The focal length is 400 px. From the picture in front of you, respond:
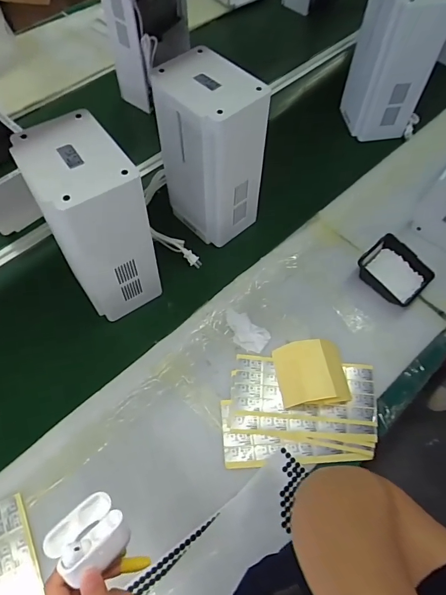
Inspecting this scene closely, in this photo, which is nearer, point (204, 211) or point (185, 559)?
point (185, 559)

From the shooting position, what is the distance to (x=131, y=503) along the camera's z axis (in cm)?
69.7

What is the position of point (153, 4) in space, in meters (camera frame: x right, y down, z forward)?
(-0.177, -0.748, 1.024)

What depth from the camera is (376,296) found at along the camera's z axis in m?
0.873

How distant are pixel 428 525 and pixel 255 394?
0.472 meters

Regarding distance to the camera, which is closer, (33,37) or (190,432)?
(190,432)

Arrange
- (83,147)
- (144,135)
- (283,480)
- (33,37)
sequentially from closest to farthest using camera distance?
(83,147), (283,480), (144,135), (33,37)

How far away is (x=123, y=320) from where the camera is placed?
87.0 centimetres

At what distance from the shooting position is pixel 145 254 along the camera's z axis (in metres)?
0.761

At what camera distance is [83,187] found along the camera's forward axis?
594 millimetres

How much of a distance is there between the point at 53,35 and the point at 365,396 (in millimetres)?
1590

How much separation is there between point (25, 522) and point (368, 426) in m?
0.623

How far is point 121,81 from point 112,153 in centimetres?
70.0

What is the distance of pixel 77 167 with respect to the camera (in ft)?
1.998

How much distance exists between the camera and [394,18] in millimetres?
899

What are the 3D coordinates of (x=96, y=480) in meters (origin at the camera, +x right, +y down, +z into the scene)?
(-0.223, 0.322, 0.709)

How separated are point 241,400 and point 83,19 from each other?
4.755 feet

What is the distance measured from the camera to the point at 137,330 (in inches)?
34.01

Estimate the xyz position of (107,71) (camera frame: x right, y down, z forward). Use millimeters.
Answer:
(-353, -692, 1230)

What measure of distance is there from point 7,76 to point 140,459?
48.59 inches

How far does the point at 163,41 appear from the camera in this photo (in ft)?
3.513

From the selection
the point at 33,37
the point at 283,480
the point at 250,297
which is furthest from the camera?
the point at 33,37
